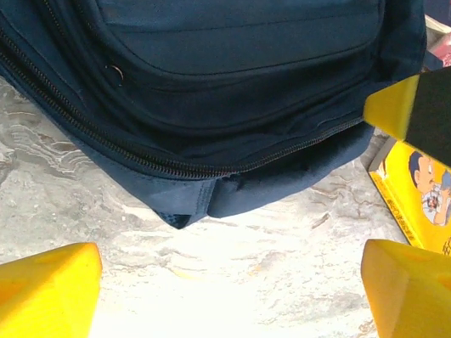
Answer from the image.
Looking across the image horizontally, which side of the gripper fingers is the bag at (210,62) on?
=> Left.
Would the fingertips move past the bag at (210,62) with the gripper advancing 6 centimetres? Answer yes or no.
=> No.
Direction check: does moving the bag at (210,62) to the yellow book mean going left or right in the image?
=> Right.
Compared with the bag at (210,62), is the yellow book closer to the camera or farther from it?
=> Farther.
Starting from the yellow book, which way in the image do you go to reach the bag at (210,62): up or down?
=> Up.
